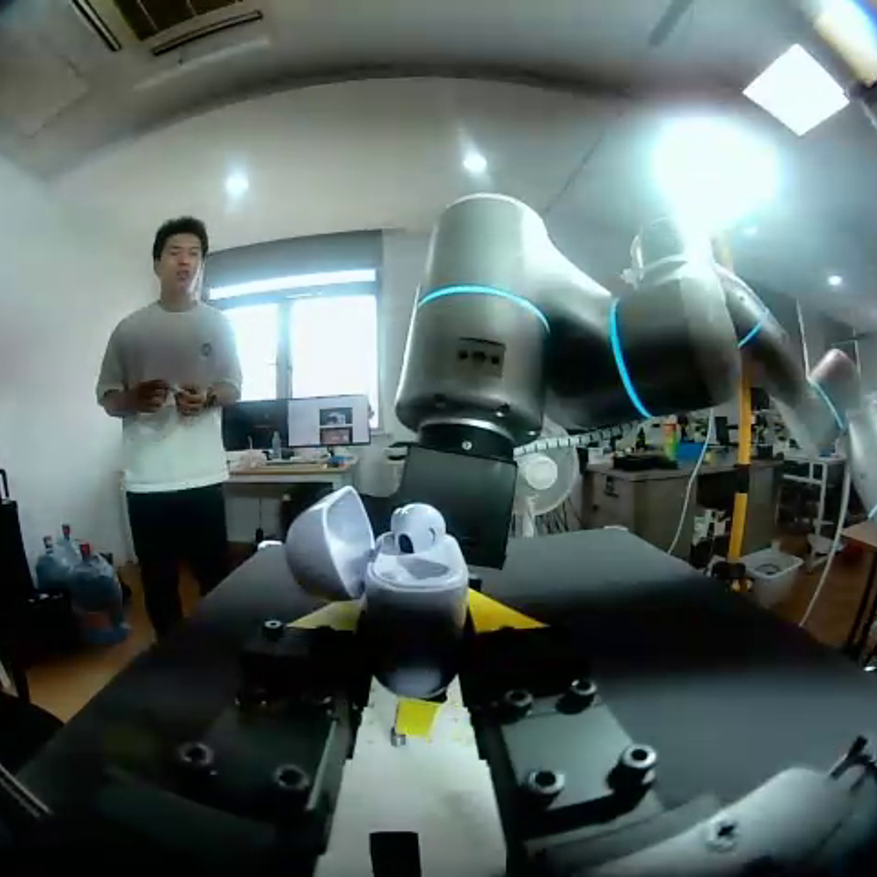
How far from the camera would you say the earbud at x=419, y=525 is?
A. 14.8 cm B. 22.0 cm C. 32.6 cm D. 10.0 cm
D. 10.0 cm

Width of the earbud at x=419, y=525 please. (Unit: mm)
14 mm.

